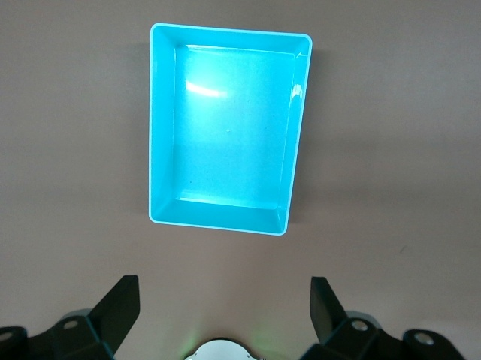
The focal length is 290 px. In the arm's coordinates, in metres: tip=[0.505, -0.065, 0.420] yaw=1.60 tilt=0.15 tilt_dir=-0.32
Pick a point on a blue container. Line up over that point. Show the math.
Blue container: at (228, 88)
Where the gripper would land: (248, 166)
Offset right in the picture ≈ -0.036 m
Offset up in the picture ≈ 0.149 m
Picture right, in the arm's axes = (cos(yaw), sin(yaw)) = (cos(1.60), sin(1.60)) = (-0.029, 1.000)
Picture up, in the arm's axes = (-sin(yaw), cos(yaw)) = (-1.000, -0.029)
Move = offset right · picture right + offset up · picture up = -0.036 · (-0.029, 1.000) + 0.149 · (-1.000, -0.029) = (-0.148, -0.040) m
Target = tip + move = (0.505, -0.065) + (-0.148, -0.040) = (0.357, -0.105) m
Length of the move = √((-0.148)² + (-0.040)²) = 0.153 m
Already lined up (within 0.02 m)? 0.153 ≥ 0.02, so no
